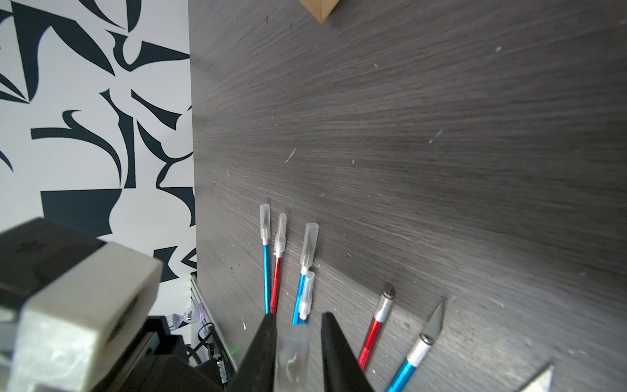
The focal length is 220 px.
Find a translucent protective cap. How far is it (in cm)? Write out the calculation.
Position in the image: (264, 208)
Edges: (264, 204), (265, 244)
Apparent size = √((265 - 264)² + (244 - 204)²) = 40 px
Actual size ≈ 4.8 cm
Depth = focal length × actual size / apparent size = 220 × 4.8 / 40 = 26.4 cm
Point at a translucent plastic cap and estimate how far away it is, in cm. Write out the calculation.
Position in the image: (310, 240)
Edges: (305, 266), (313, 223)
Apparent size = √((313 - 305)² + (266 - 223)²) = 44 px
Actual size ≈ 4.1 cm
Depth = focal length × actual size / apparent size = 220 × 4.1 / 44 = 20.5 cm
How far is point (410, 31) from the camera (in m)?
0.131
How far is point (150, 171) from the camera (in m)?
0.560
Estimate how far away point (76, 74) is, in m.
0.456
